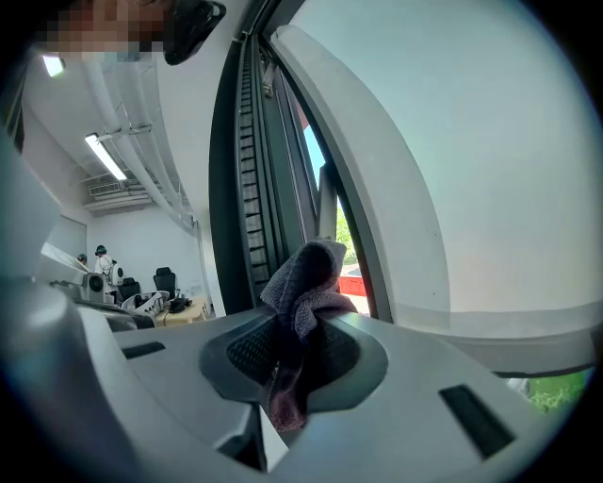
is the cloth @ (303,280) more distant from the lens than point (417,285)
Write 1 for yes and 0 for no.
0
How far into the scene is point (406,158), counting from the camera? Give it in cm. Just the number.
13.9
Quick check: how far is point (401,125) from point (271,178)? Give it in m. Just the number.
0.174
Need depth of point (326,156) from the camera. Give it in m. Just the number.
0.179
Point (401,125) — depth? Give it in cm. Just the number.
12.7
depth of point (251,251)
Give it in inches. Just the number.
4.7
